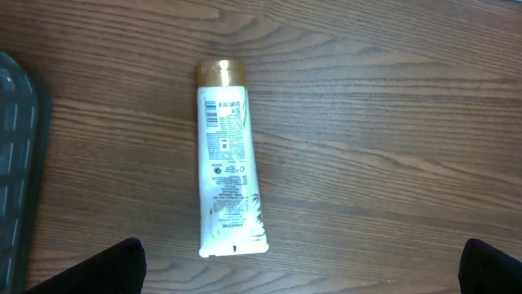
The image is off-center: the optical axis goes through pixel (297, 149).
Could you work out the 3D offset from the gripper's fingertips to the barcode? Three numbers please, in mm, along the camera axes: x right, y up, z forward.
[-83, 78, 195]
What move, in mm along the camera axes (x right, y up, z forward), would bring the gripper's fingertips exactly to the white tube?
[-68, -52, 229]
